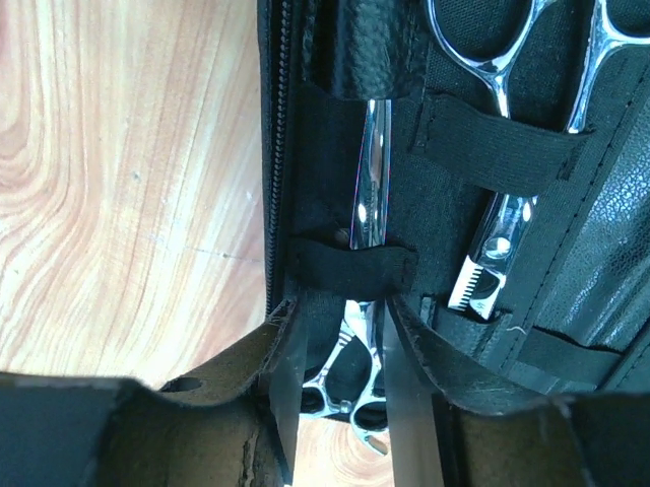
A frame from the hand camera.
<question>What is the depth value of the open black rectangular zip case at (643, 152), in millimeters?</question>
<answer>103 millimeters</answer>
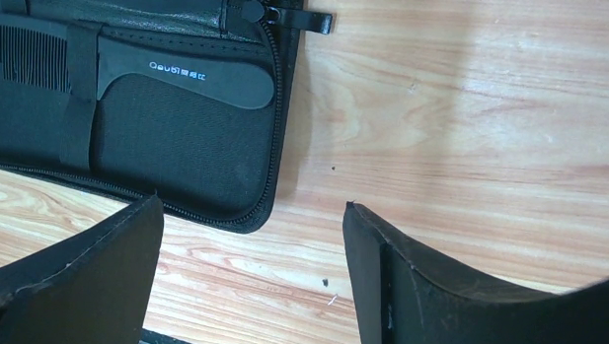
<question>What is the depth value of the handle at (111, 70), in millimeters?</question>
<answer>203 millimeters</answer>
